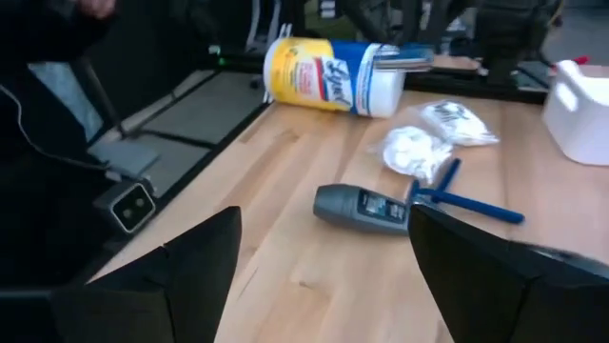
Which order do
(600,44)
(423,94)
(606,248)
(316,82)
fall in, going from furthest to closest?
(600,44), (423,94), (316,82), (606,248)

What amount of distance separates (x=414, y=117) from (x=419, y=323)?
0.909ft

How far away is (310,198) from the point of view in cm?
37.2

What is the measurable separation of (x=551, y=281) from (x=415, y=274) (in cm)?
24.5

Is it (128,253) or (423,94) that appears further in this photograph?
(423,94)

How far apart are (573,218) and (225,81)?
2.790 meters

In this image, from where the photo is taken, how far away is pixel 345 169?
0.408m

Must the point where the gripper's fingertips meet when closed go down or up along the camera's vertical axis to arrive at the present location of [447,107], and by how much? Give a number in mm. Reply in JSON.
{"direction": "up", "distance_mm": 102}

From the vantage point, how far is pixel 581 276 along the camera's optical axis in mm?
61

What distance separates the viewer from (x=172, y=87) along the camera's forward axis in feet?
9.022

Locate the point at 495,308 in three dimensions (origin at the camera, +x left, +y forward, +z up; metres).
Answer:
(-0.043, 0.068, -0.031)

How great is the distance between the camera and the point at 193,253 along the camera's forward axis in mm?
70

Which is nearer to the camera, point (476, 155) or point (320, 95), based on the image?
point (476, 155)

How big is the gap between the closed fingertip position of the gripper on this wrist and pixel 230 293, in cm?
21.6

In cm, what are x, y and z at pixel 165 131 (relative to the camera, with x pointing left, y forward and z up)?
(97.0, 219.7, 26.1)

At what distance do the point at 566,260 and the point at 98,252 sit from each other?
17.14 inches

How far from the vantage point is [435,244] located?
0.090 meters

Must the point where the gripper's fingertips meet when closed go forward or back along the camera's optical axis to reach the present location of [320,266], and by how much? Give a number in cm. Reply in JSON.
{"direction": "forward", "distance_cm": 19.1}

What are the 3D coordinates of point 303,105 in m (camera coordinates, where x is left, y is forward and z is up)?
(-0.002, 0.529, 0.108)

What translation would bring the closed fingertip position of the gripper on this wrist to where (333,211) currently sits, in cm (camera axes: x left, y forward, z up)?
(-2.1, 20.2, -2.5)

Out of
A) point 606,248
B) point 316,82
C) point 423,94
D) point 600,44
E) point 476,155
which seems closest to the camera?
point 606,248

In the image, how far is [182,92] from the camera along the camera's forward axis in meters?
2.682

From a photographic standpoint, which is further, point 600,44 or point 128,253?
point 600,44

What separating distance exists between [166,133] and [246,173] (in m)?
1.972

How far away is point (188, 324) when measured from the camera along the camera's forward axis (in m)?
0.067

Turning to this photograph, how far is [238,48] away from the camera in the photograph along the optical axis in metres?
0.729

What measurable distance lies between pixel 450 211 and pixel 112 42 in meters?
2.559
